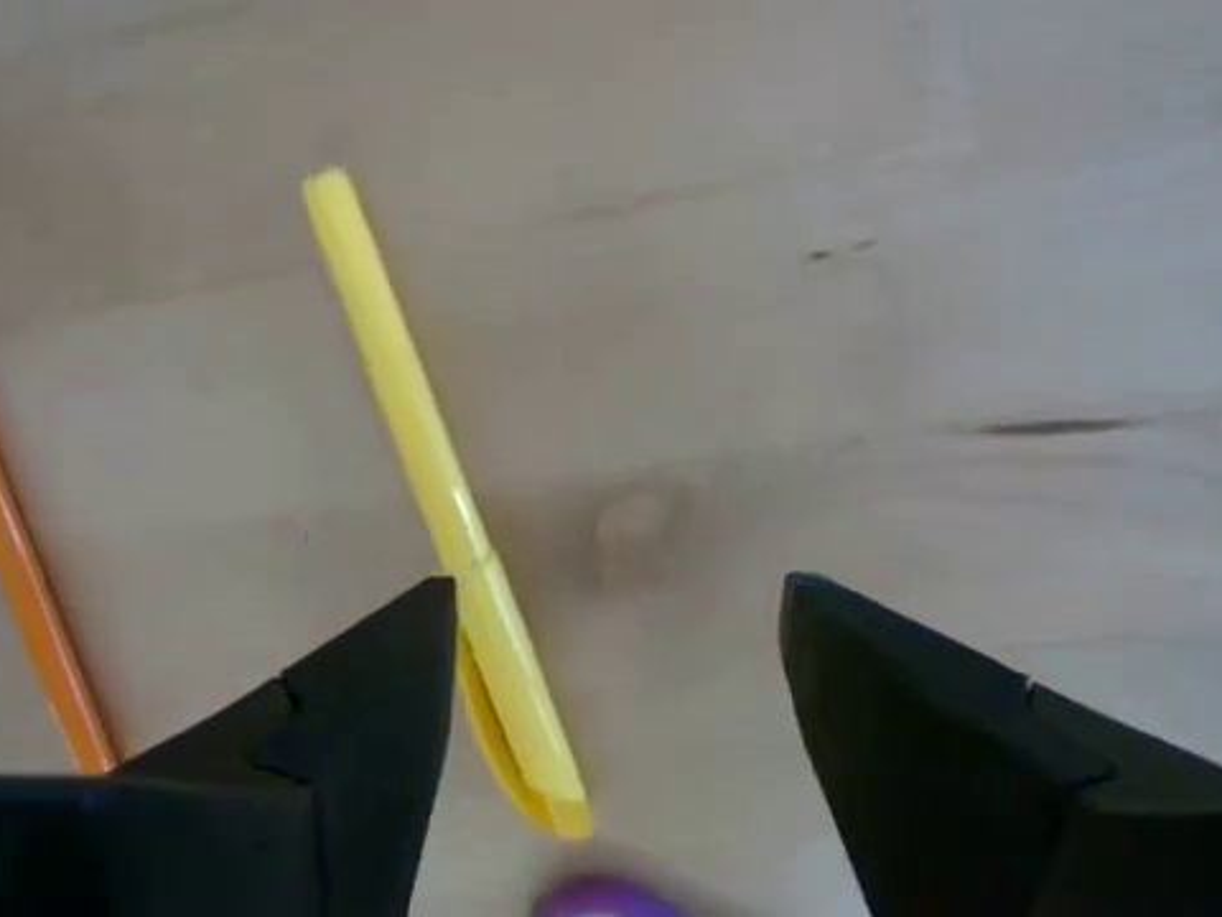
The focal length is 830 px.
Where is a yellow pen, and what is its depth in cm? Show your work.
Pixel: (520, 737)
Edge pixels: (316, 177), (557, 835)
Apparent size = √((557 − 316)² + (835 − 177)²) = 701 px
Physical size ≈ 14.1 cm
Depth = focal length × physical size / apparent size = 830 × 14.1 / 701 = 16.7 cm
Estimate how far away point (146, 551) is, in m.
0.171
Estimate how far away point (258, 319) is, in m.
0.157
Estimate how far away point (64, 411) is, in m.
0.165
